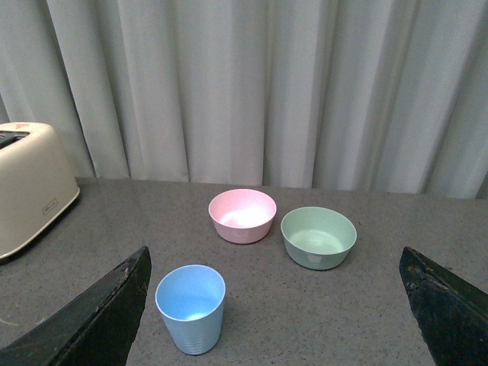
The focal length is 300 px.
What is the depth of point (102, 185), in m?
0.692
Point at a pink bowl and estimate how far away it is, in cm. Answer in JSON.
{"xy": [242, 213], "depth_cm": 58.7}
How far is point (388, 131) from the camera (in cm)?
65.5
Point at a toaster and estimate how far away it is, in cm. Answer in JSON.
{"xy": [40, 187], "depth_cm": 52.3}
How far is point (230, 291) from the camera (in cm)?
43.2
